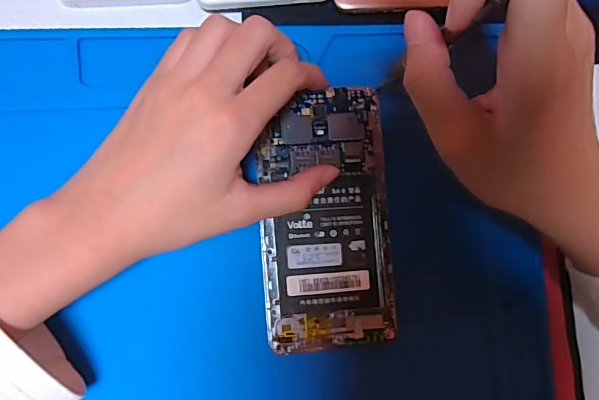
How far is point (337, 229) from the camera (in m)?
0.241
